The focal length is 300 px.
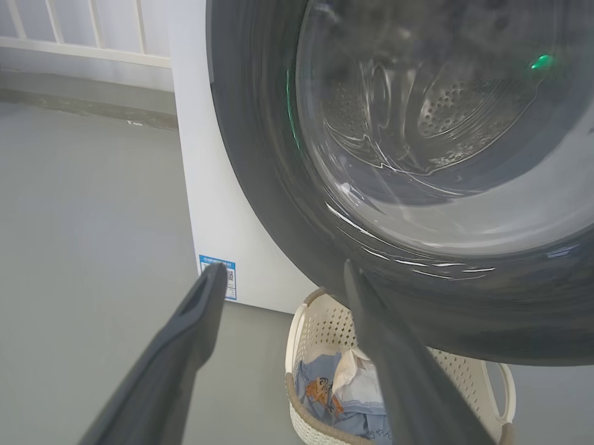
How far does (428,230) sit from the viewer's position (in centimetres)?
41.6

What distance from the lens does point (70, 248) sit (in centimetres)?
66.6

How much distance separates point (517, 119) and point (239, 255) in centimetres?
41.3

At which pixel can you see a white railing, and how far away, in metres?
[54, 38], 1.072 metres

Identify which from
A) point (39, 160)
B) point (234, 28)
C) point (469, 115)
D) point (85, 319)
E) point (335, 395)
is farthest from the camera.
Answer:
point (39, 160)

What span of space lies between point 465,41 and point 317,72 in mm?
154

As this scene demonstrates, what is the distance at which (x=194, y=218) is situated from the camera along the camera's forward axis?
46.3 cm

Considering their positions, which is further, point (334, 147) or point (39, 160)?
point (39, 160)

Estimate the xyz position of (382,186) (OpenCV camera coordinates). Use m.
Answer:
(0.112, -0.047, 0.407)

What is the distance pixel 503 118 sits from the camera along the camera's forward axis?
1.115 ft

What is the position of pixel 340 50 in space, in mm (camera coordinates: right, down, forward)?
(45, -183, 318)

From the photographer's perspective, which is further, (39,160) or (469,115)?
(39,160)

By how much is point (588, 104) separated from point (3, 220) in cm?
109.2

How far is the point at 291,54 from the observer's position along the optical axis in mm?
301

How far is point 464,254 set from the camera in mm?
403

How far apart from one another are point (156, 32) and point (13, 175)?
0.641 m

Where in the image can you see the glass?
(443, 110)

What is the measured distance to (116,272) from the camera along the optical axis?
630mm

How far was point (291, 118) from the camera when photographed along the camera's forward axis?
0.338m
